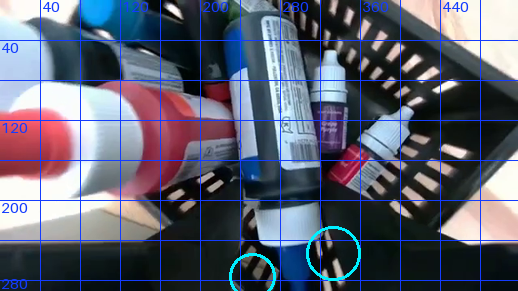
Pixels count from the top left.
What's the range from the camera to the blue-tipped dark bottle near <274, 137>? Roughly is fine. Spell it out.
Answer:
Ten centimetres
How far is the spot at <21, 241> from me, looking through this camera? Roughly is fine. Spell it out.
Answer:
Twelve centimetres
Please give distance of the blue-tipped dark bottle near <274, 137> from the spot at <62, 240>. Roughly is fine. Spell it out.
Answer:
Twelve centimetres
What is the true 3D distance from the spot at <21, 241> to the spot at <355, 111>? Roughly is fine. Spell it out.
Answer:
Seventeen centimetres
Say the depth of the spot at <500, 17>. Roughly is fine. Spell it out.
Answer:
Eleven centimetres
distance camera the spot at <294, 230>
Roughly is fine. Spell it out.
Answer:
Ten centimetres
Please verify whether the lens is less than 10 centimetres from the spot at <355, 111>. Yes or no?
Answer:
No
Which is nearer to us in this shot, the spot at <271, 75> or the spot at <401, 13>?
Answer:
The spot at <401, 13>
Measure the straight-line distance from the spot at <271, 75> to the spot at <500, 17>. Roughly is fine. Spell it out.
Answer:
Eleven centimetres
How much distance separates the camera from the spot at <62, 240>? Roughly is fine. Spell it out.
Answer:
Thirteen centimetres
